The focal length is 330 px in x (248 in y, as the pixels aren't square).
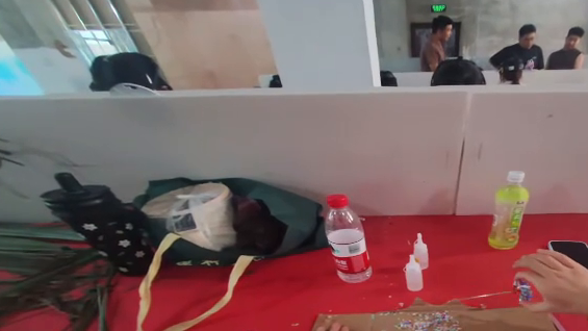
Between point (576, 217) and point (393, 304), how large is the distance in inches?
23.50

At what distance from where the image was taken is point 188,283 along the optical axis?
2.367ft

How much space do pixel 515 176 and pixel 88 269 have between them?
0.942 metres

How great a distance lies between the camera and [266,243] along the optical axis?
2.423ft

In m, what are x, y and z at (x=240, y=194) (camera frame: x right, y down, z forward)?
(-0.109, 0.083, 0.804)

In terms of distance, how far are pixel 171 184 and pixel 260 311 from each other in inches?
18.45

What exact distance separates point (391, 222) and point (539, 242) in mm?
379

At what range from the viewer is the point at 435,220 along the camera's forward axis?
2.681 feet

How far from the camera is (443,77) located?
1.106m

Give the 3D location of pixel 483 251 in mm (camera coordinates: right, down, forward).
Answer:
(384, 220, 615)

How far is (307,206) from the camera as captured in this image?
759 mm

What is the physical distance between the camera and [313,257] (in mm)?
729

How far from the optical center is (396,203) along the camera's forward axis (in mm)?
842

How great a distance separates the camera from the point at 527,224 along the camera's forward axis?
68.6 centimetres

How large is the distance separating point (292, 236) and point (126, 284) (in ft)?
1.179

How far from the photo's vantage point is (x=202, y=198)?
2.628 feet

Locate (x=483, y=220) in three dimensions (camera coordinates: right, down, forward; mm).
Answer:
(475, 161, 783)
